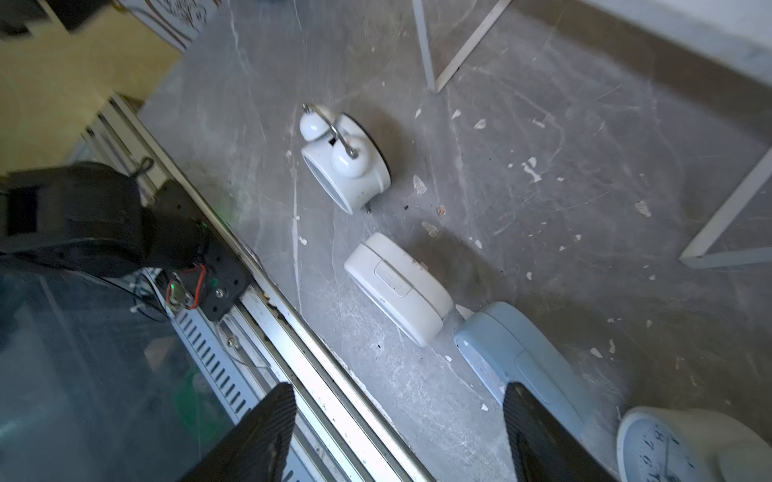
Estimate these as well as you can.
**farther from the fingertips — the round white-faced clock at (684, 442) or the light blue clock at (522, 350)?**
round white-faced clock

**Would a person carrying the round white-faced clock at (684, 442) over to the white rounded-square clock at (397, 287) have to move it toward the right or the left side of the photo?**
left

